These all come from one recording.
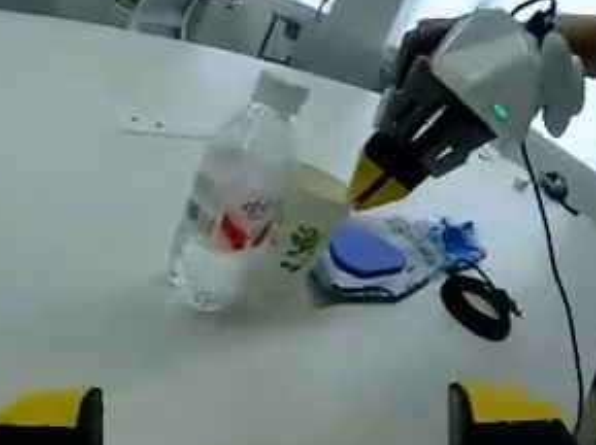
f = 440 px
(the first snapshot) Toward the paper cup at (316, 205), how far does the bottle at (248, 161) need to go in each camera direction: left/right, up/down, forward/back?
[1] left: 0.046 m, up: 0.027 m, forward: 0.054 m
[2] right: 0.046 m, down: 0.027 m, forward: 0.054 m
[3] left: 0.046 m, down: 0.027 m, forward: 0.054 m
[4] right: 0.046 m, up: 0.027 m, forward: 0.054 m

[2] right: 0.046 m, down: 0.027 m, forward: 0.054 m

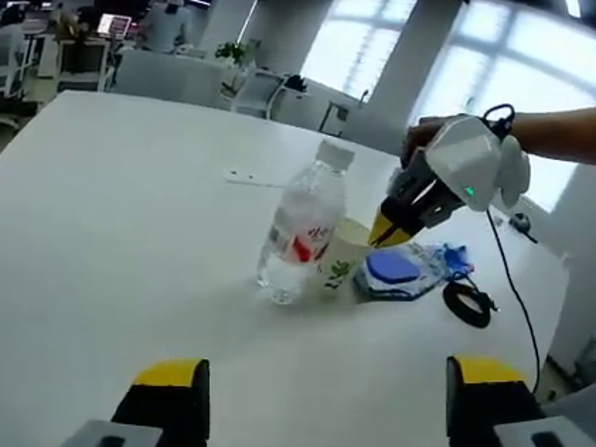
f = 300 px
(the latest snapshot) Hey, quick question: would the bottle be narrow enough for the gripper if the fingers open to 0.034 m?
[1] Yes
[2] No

[2] No

